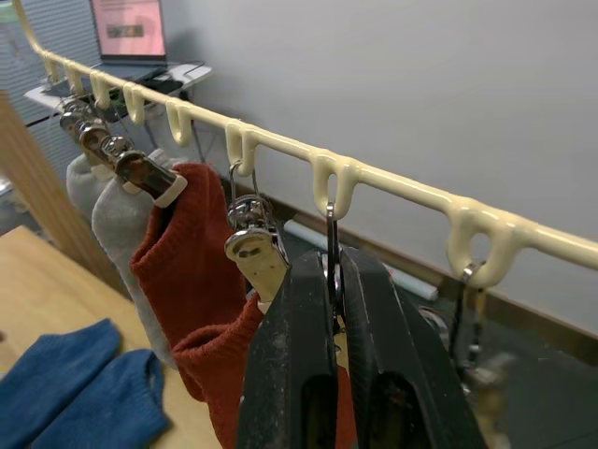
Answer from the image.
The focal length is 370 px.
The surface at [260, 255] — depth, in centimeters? Depth: 12.8 centimeters.
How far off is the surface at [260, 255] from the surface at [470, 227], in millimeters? Around 68 millimeters.
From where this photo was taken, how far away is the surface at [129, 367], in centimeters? Estimated at 32.3 centimeters.
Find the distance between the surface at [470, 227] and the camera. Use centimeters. 9.7 centimeters, roughly.
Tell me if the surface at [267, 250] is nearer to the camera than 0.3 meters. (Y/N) Y.
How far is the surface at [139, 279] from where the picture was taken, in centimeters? 17.7 centimeters, roughly.
